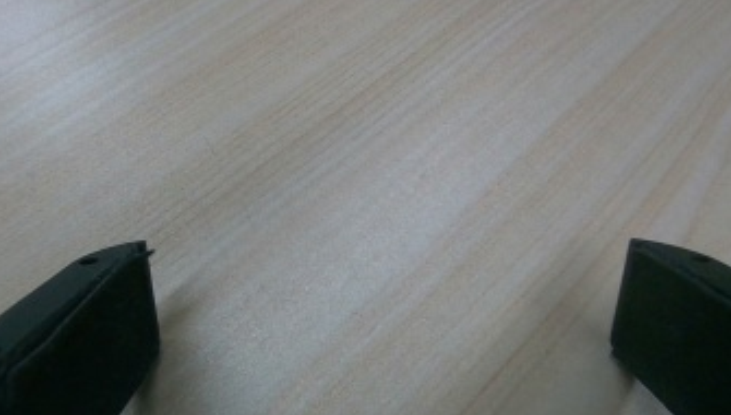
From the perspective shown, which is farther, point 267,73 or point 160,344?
point 267,73

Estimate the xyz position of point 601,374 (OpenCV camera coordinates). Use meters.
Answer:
(0.049, 0.035, 0.100)

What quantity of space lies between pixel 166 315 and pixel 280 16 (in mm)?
94

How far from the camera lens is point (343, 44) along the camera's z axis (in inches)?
5.53

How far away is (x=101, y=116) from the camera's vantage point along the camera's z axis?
124 millimetres

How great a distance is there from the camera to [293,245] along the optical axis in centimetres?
11.0

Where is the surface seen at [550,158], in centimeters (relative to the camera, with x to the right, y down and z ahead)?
(4.8, -1.3, 12.5)

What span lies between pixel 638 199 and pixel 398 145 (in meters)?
0.06

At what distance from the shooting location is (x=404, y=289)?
10.6cm

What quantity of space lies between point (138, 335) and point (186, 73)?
0.270 ft

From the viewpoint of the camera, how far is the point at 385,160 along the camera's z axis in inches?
4.81

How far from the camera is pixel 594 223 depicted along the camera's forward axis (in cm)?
11.6

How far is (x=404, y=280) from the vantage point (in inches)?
4.22

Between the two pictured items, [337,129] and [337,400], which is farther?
[337,129]

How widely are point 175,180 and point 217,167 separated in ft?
0.04

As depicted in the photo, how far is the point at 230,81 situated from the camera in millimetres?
132

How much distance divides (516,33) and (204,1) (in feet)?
0.32

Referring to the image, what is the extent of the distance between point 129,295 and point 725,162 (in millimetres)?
144

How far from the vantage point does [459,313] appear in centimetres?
10.4

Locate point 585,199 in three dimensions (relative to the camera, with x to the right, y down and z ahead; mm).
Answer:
(55, -2, 120)
